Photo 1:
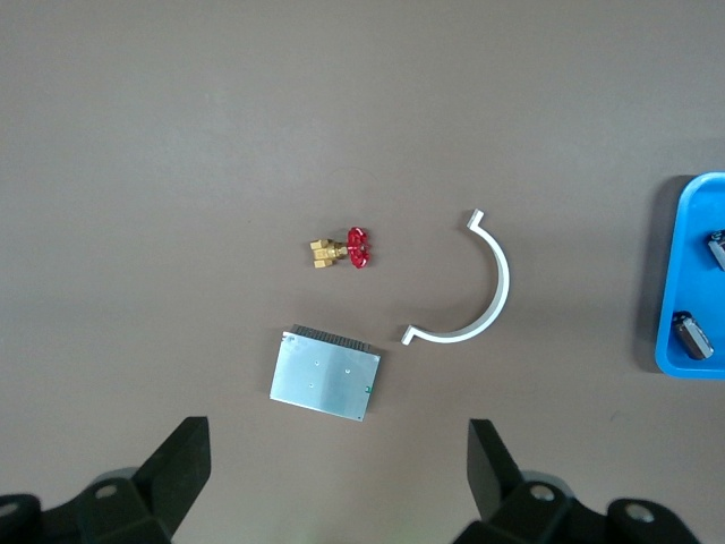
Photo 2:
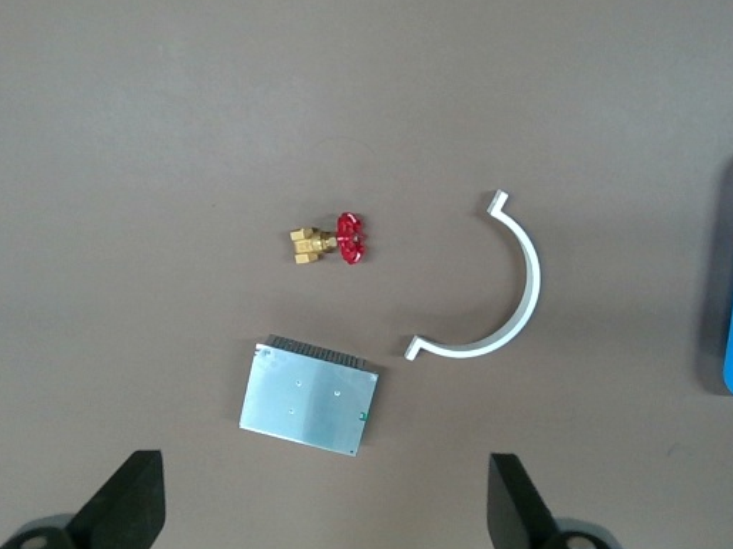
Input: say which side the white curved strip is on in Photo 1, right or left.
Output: right
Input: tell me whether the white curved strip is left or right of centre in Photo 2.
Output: right
